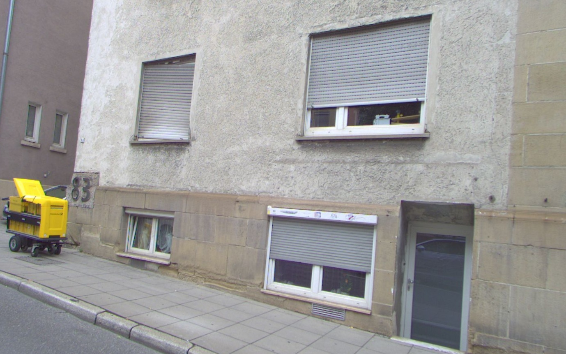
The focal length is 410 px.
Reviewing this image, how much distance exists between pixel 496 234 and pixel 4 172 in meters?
13.6

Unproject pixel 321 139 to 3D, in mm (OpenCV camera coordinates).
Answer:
(584, -563, 6405)

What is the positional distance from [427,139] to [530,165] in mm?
1227

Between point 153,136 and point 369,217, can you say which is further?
point 153,136

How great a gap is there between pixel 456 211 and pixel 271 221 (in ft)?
8.99

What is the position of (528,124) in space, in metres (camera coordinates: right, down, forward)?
(3.00, -0.61, 5.27)

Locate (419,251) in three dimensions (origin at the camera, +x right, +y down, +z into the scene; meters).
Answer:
(2.08, 1.11, 6.36)

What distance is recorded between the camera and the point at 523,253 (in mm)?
5026

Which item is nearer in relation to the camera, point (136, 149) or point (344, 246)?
point (344, 246)

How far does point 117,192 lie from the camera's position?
8348 millimetres

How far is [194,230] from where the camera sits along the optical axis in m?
7.25

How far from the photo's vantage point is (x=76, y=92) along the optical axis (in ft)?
47.9

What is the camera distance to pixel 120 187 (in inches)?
331

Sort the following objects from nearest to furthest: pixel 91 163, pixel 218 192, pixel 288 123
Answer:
pixel 288 123, pixel 218 192, pixel 91 163

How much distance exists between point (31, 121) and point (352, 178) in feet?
39.9

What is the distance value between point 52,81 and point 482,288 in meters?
14.3

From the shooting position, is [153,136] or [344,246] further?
[153,136]

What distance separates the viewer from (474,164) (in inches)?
214

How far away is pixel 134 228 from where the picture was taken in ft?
27.5

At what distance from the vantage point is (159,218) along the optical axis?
26.0 ft

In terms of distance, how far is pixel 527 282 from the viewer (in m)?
4.97

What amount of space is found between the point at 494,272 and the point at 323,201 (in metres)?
2.40

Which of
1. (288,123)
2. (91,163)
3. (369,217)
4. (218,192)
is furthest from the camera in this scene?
(91,163)
